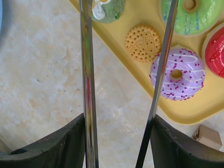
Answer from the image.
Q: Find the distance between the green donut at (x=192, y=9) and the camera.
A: About 19.1 cm.
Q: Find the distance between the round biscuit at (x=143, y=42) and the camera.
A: About 23.5 cm.
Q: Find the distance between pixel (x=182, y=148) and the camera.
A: About 7.2 cm.
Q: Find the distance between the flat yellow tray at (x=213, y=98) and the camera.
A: About 23.8 cm.
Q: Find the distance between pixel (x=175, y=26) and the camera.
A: About 19.6 cm.
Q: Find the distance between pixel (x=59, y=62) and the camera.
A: About 30.9 cm.
